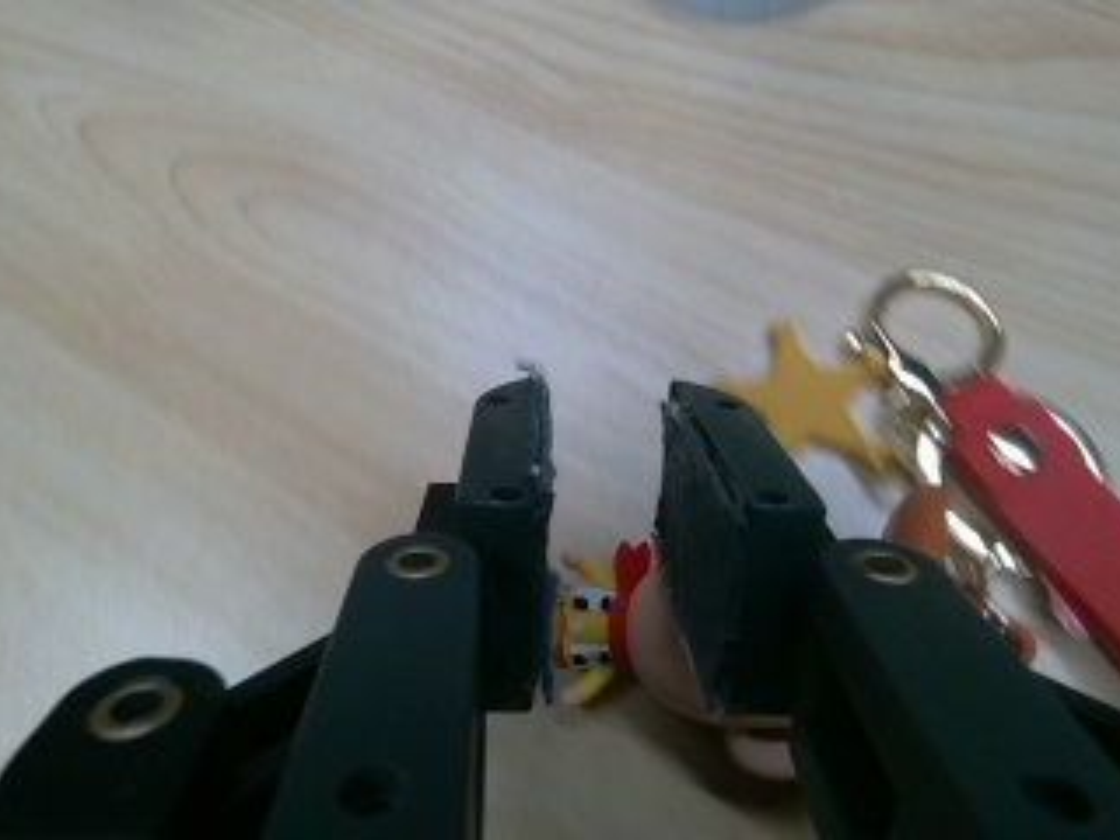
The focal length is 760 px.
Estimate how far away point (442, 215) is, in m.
0.156
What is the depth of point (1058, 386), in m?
0.131
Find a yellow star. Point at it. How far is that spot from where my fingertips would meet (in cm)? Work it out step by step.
Where the fingertips would meet: pixel (601, 464), depth ≈ 11.2 cm
Yellow star: pixel (796, 397), depth ≈ 13.4 cm
Ahead = object depth - fingertip depth = 13.4 - 11.2 = 2.2 cm
Right of the fingertips ≈ 3.6 cm
Down from the fingertips ≈ -1.0 cm
Total distance = √(ahead² + right² + down²) = √(2.2² + 3.6² + (-1.0)²) = 4.3 cm
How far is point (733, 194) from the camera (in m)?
0.153
